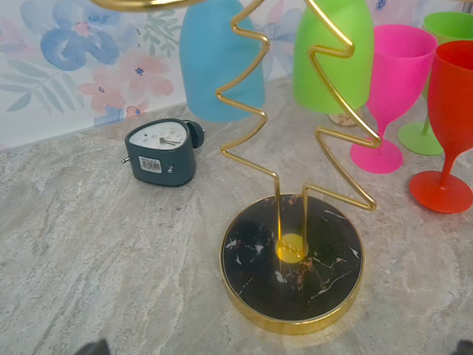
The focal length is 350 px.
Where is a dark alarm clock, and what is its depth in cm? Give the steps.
Pixel: (162, 153)
Edges: (125, 144), (195, 157)
Apparent size = sqrt((195 - 125)^2 + (157 - 144)^2) = 71 px
Physical size ≈ 8.9 cm
Depth = focal length * physical size / apparent size = 350 * 8.9 / 71 = 43.9 cm
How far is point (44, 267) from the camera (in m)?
0.395
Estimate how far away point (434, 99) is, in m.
0.371
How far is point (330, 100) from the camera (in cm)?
33.7
